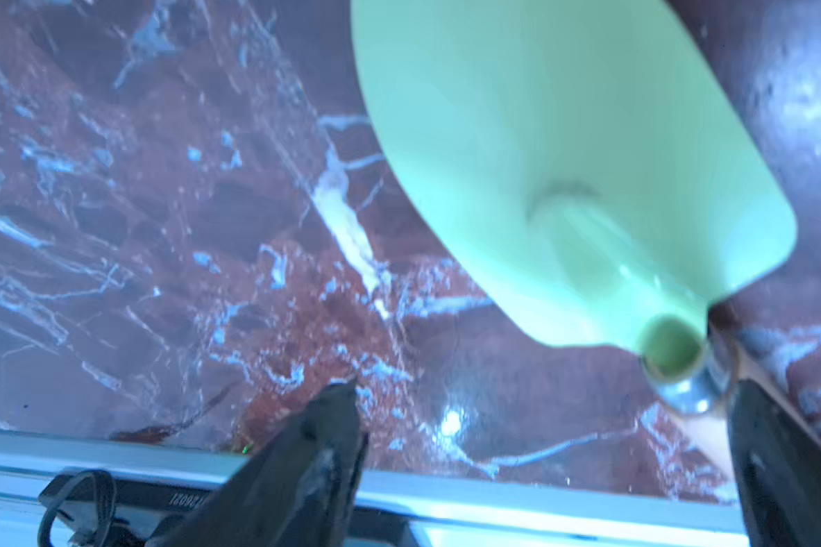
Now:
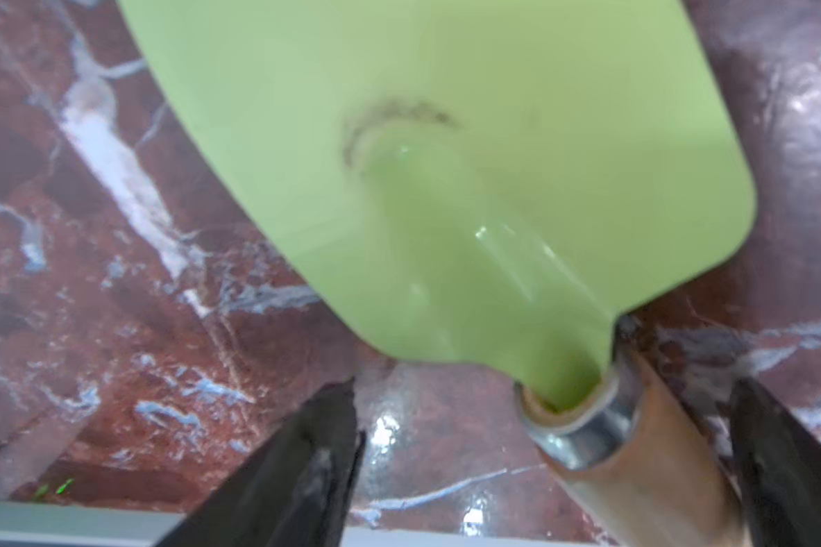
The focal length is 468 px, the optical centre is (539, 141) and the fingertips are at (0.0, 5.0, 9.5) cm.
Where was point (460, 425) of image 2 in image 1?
[563, 399]
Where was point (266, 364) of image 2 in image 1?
[425, 353]
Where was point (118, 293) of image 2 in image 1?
[329, 303]
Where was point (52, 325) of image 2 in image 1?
[281, 324]
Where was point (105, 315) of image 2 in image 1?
[318, 318]
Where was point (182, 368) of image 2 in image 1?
[365, 355]
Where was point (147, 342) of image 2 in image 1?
[344, 336]
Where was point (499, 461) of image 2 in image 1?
[592, 428]
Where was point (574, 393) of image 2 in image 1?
[681, 361]
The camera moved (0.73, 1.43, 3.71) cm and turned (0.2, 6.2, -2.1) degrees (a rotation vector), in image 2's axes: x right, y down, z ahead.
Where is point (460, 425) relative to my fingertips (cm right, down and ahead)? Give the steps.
Same point in image 1: (563, 399)
Lens distortion: small
With the camera's turn undone = (563, 399) rotated by (-0.2, -6.2, 2.1) degrees = (503, 401)
Disparity in x = 503 - 460 = 43 px
Pixels from centre = 503 - 539 = -36 px
Depth = (focal length * move right - pixels from centre * move ahead) / disparity = (468 * 0.73 - (-36) * 3.71) / 43 = (341.64 - (-133.56)) / 43 = 475.2 / 43 = 11.1 cm
Right of the camera ≈ -1.9 cm
Down from the camera ≈ 6.3 cm
Offset = (right, down, depth) - fingertips = (-1.9, 6.3, 11.1) - (0.0, 5.0, 9.5) = (-1.9, 1.3, 1.6) cm
Would closing now pinch that exact spot? no
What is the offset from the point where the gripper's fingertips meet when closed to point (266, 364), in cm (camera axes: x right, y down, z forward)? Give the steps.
Same point in image 1: (425, 353)
Lens distortion: small
With the camera's turn undone = (425, 353) rotated by (-0.2, -6.2, 2.1) degrees = (361, 357)
Disparity in x = 361 - 266 = 95 px
Pixels from centre = 361 - 539 = -178 px
Depth = (focal length * move right - pixels from centre * move ahead) / disparity = (468 * 0.73 - (-178) * 3.71) / 95 = (341.64 - (-660.38)) / 95 = 1002.02 / 95 = 10.5 cm
Right of the camera ≈ -6.2 cm
Down from the camera ≈ 4.7 cm
Offset = (right, down, depth) - fingertips = (-6.2, 4.7, 10.5) - (0.0, 5.0, 9.5) = (-6.2, -0.3, 1.0) cm
Would closing now pinch that exact spot? no
